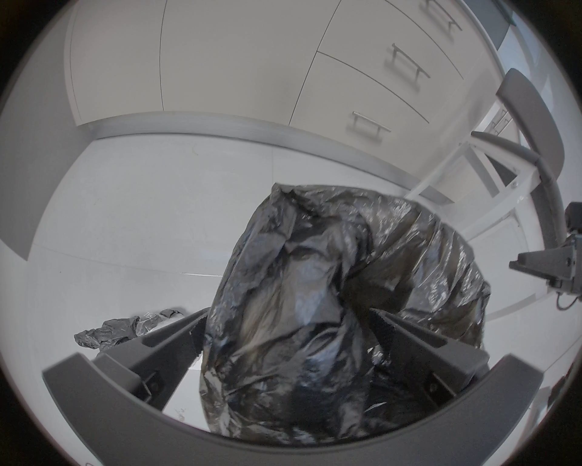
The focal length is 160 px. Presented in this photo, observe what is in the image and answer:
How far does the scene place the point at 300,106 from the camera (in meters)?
0.364

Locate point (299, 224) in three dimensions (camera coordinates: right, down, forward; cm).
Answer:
(0.5, -0.4, 7.9)

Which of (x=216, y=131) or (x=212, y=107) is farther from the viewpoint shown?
(x=216, y=131)

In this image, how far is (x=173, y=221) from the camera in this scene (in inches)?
11.33

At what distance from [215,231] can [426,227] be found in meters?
0.335

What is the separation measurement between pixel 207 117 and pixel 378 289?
57.2cm

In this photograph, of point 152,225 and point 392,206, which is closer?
point 392,206

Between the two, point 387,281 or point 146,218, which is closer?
point 387,281

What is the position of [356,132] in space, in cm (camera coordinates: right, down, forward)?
(21.5, -33.1, 43.9)

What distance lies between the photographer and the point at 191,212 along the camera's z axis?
12.26 inches

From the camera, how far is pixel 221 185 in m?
0.373

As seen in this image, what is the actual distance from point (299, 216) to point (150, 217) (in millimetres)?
365

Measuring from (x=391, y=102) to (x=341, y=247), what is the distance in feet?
1.804

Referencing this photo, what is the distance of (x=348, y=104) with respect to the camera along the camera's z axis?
0.357 m

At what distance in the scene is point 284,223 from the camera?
0.079m

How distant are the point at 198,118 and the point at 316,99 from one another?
35.9cm

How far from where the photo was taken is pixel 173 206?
0.304 metres

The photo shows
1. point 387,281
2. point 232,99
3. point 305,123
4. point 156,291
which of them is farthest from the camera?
point 305,123

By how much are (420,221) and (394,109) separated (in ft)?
1.706

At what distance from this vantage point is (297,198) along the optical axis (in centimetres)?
8.4

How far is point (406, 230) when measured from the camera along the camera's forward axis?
0.085 meters

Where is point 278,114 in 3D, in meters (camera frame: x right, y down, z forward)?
(-0.035, -0.338, 0.383)

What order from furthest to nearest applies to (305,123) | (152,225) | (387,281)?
1. (305,123)
2. (152,225)
3. (387,281)
